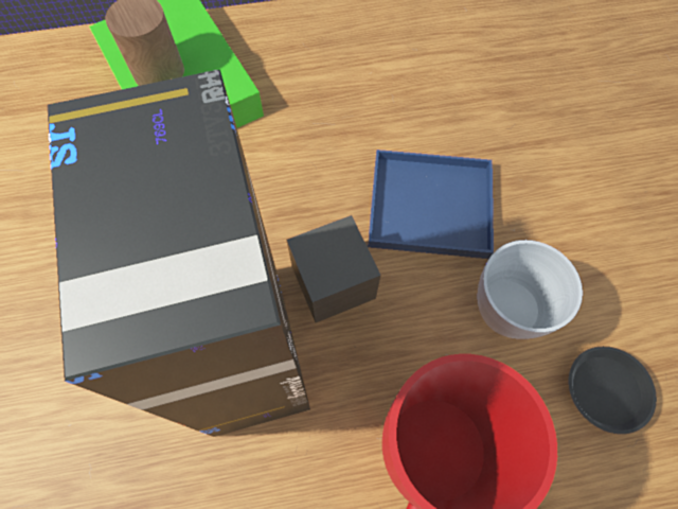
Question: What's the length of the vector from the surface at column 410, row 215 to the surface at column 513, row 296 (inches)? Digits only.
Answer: 3.4

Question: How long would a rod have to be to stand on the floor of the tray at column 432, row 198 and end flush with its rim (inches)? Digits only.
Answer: 0.3

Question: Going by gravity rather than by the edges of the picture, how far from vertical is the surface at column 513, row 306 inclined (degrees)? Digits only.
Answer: 90

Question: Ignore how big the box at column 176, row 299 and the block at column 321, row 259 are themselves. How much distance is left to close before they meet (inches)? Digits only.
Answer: 0.4

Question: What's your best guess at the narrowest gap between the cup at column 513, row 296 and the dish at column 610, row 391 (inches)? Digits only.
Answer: 1.0

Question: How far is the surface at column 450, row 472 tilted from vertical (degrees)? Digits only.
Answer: 90

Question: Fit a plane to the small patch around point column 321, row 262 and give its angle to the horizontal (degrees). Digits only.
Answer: 0

